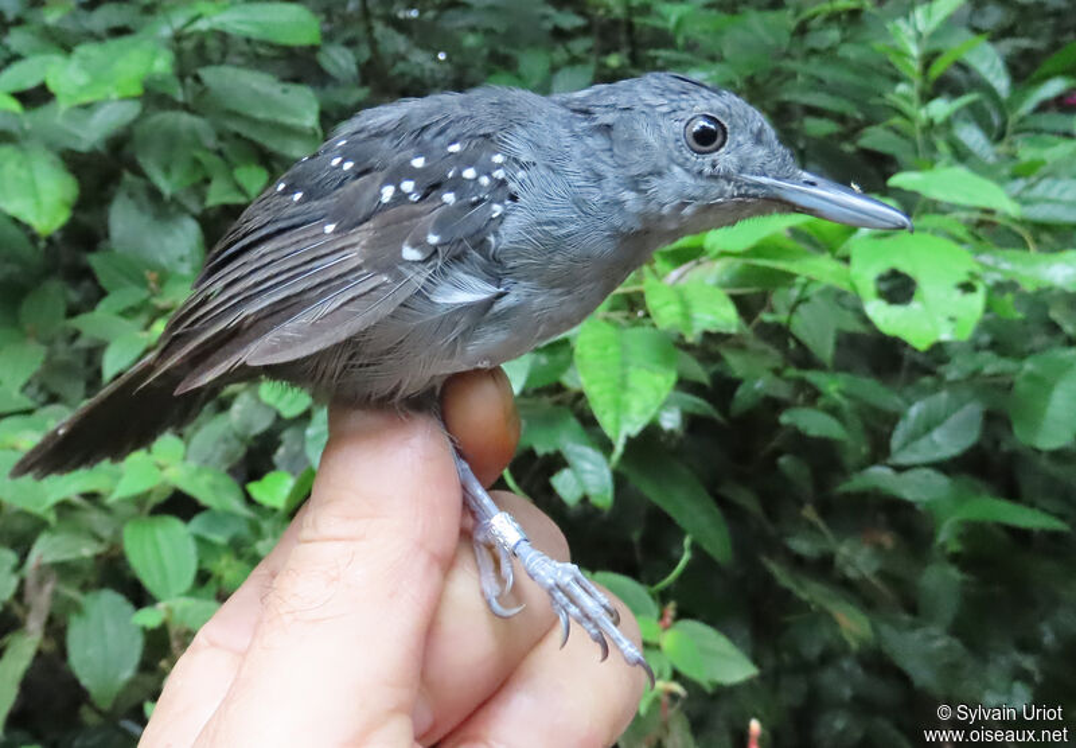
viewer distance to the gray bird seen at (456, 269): 15.2 centimeters.
